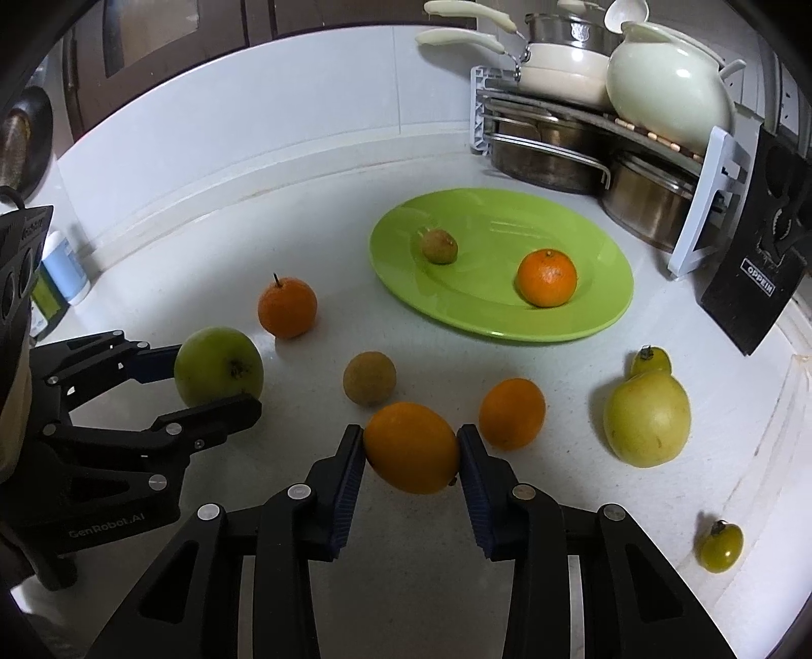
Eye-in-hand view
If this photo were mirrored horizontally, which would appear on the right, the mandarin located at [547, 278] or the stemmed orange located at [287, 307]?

the stemmed orange

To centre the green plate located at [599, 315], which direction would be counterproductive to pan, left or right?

left

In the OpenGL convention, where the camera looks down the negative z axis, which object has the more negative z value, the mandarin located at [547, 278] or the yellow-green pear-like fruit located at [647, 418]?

the mandarin

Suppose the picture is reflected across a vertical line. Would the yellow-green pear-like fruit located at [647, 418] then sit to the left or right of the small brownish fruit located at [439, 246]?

left

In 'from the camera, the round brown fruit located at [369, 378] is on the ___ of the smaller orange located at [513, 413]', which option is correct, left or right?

left

